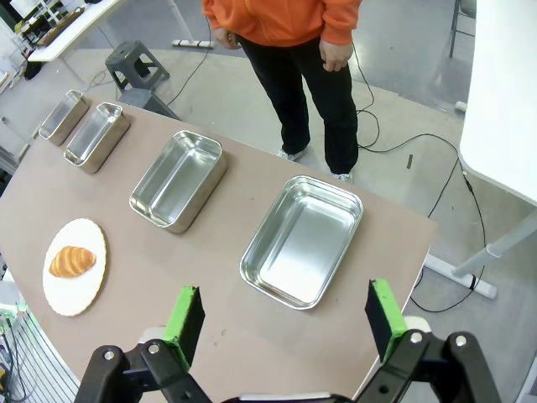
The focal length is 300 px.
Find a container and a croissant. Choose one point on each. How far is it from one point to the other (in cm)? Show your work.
Container: at (291, 259), depth ≈ 46.8 cm
Croissant: at (73, 260), depth ≈ 52.6 cm
Offset in the image plane ≈ 43.8 cm
Depth offset = 52.6 - 46.8 = 5.8 cm
Total distance = √(offset in the image plane² + depth offset²) = √(43.8² + 5.8²) = 44.2 cm
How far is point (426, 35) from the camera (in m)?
1.794
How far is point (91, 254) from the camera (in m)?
0.542
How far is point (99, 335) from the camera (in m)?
0.485
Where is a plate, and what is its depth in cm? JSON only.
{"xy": [70, 295], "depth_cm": 52.9}
